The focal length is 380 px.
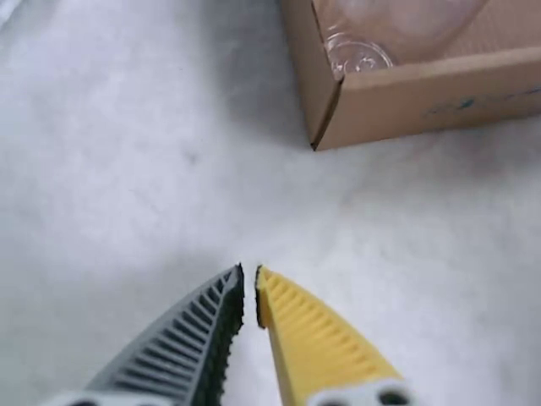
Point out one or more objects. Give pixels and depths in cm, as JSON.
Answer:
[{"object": "table", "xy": [110, 169], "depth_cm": 15.0}]

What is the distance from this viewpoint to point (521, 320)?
5.86 inches

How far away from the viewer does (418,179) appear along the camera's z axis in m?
0.16

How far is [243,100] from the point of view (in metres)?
0.16

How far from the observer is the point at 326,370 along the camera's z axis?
0.280ft

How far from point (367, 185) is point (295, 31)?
65mm

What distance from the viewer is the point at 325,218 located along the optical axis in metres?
0.15

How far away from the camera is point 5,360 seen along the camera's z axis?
13.6 cm

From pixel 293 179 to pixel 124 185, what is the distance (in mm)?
67

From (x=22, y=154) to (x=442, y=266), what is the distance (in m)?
0.17

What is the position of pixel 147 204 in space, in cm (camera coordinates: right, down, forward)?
(-4.8, 0.0, 14.9)

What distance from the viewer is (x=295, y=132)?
15.8cm

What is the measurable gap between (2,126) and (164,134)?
6.3cm

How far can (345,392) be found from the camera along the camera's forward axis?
0.08 m

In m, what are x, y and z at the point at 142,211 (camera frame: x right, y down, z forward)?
(-0.050, 0.002, 0.148)

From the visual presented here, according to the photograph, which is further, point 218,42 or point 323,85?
point 218,42
